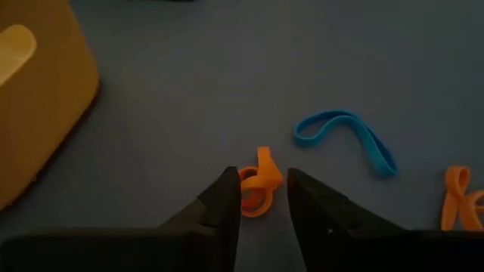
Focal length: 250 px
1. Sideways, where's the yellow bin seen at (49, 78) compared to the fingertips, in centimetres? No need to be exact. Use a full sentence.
The lateral offset of the yellow bin seen at (49, 78) from the gripper fingertips is 11 cm to the left.
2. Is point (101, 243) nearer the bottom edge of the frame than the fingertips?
Yes.
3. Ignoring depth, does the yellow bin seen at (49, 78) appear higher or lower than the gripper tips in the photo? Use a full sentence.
The yellow bin seen at (49, 78) is higher in the photo.
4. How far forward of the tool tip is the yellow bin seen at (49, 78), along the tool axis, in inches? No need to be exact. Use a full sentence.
The fingertips would draw even with the yellow bin seen at (49, 78) after a forward move of 1 in.
